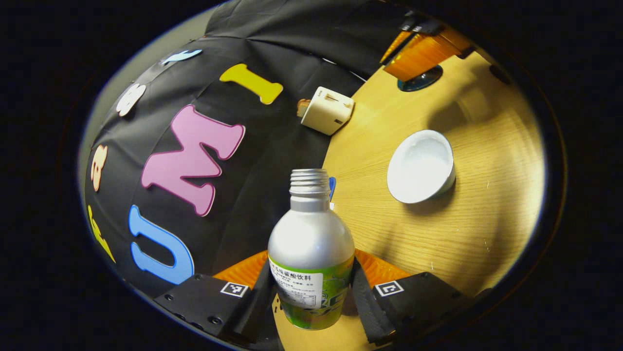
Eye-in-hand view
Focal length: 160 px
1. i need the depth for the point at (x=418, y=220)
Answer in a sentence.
The point at (x=418, y=220) sits 14.1 centimeters from the camera.
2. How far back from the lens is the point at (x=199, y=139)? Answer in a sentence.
The point at (x=199, y=139) is at a depth of 37.5 centimeters.
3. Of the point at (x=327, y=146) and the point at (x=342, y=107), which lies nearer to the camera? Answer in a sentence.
Of the point at (x=327, y=146) and the point at (x=342, y=107), the one in front from the camera's view is the point at (x=342, y=107).
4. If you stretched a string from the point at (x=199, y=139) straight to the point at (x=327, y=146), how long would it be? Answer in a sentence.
The real-world distance between the point at (x=199, y=139) and the point at (x=327, y=146) is approximately 46.1 centimeters.
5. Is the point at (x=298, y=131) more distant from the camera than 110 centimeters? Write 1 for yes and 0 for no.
0
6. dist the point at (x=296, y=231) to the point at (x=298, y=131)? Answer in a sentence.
The vector from the point at (x=296, y=231) to the point at (x=298, y=131) has a length of 52.1 centimeters.
